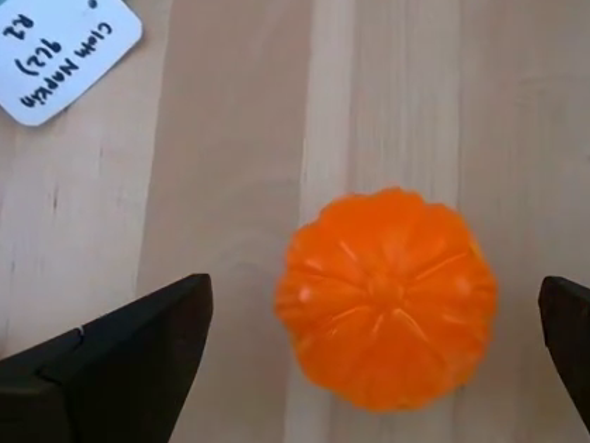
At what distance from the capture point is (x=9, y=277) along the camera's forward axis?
139 millimetres

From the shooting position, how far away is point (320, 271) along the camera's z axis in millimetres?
96

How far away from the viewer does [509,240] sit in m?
0.123

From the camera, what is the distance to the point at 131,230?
0.450ft

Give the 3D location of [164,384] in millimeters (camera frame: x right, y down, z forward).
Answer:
(-24, 30, 87)

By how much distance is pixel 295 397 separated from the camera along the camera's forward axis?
12.2cm

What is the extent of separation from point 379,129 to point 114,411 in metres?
0.098

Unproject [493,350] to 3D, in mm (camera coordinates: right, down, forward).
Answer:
(54, 35, 118)

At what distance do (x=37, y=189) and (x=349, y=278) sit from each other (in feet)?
0.347

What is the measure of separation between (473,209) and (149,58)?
0.111 meters

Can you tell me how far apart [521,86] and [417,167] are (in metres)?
0.040

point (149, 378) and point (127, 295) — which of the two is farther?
point (127, 295)

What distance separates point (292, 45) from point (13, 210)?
0.323 ft

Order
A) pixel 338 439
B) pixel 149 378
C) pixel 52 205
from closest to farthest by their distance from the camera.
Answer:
pixel 149 378 → pixel 338 439 → pixel 52 205

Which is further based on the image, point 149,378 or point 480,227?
point 480,227

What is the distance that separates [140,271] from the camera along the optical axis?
0.133 meters

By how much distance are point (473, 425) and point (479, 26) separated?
115 mm

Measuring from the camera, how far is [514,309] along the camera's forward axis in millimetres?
119

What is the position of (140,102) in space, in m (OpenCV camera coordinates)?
(-0.048, -0.037, 0.147)

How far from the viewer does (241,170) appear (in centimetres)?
13.6

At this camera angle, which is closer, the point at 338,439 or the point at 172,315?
the point at 172,315

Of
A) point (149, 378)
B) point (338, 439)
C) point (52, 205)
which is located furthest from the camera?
point (52, 205)

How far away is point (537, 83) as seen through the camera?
5.07 inches
